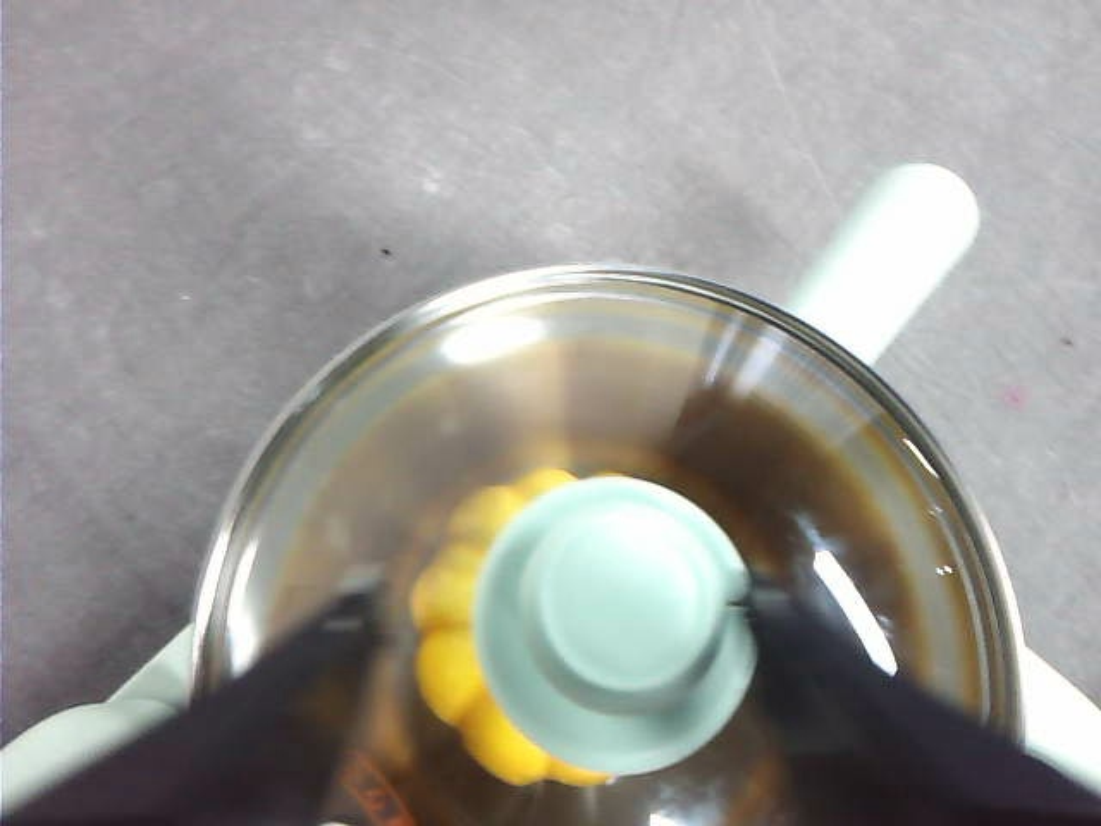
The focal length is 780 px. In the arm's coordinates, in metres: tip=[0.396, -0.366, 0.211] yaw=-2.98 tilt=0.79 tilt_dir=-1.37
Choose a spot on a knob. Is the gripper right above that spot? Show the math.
Knob: pixel (618, 620)
Going straight down, the gripper lands at: (569, 601)
Offset right in the image: about 0.006 m
Offset up in the image: about -0.004 m
Image right, in the arm's axes = (cos(yaw), sin(yaw)) = (cos(-2.98), sin(-2.98)) = (-0.987, -0.161)
Image up, in the arm's axes = (-sin(yaw), cos(yaw)) = (0.161, -0.987)
Move = offset right * image right + offset up * image up = 0.006 * (-0.987, -0.161) + (-0.004) * (0.161, -0.987) = (-0.007, 0.003) m
New position = tip + move = (0.396, -0.366) + (-0.007, 0.003) = (0.389, -0.363) m
Distance to move = sqrt((-0.007)^2 + 0.003^2) = 0.008 m
Lined up (within 0.02 m)? 0.008 < 0.02, so yes
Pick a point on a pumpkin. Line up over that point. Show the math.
Pumpkin: pixel (449, 663)
Going straight down, the gripper lands at: (569, 601)
Offset right in the image: about -0.026 m
Offset up in the image: about -0.005 m
Image right, in the arm's axes = (cos(yaw), sin(yaw)) = (cos(-2.98), sin(-2.98)) = (-0.987, -0.161)
Image up, in the arm's axes = (-sin(yaw), cos(yaw)) = (0.161, -0.987)
Move = offset right * image right + offset up * image up = -0.026 * (-0.987, -0.161) + (-0.005) * (0.161, -0.987) = (0.025, 0.009) m
New position = tip + move = (0.396, -0.366) + (0.025, 0.009) = (0.421, -0.357) m
Distance to move = sqrt(0.025^2 + 0.009^2) = 0.027 m
Lined up to begin with (within 0.02 m)? 0.027 >= 0.02, so no
